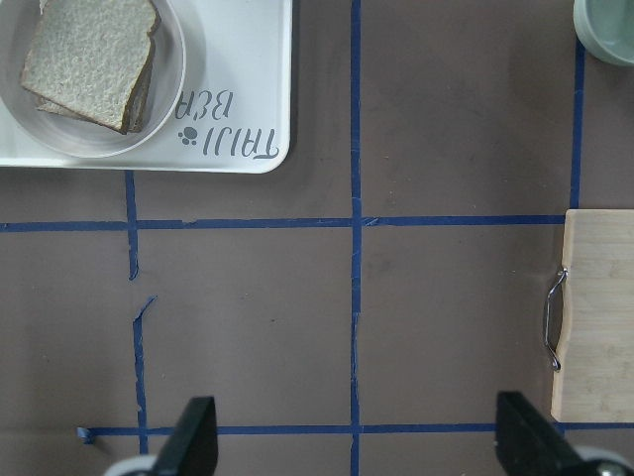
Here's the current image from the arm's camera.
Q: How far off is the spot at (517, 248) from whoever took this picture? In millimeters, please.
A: About 501 mm from the camera.
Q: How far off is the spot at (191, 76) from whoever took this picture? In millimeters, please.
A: About 481 mm from the camera.
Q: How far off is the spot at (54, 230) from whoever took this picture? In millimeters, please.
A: About 498 mm from the camera.
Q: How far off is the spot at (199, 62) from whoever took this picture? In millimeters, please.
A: About 479 mm from the camera.
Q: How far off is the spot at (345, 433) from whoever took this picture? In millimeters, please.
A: About 526 mm from the camera.
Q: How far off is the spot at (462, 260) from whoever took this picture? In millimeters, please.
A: About 503 mm from the camera.
